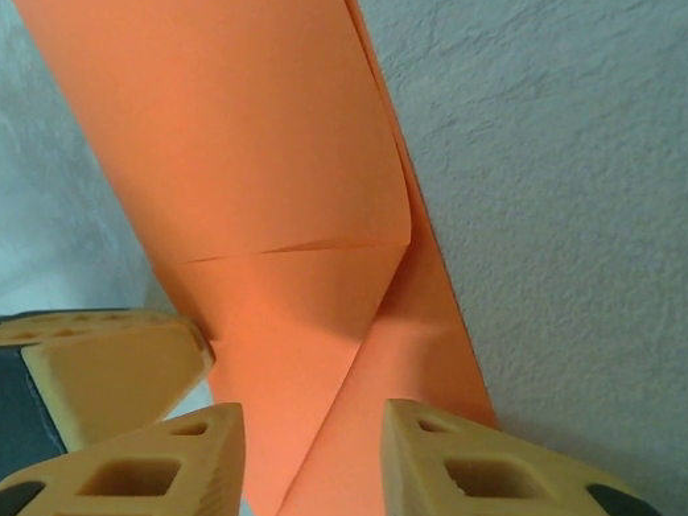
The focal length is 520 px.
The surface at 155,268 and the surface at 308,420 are six centimetres apart.
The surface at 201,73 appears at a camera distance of ten centimetres.
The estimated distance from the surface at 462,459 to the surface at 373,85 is five centimetres.
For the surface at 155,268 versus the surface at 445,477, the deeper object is the surface at 155,268.
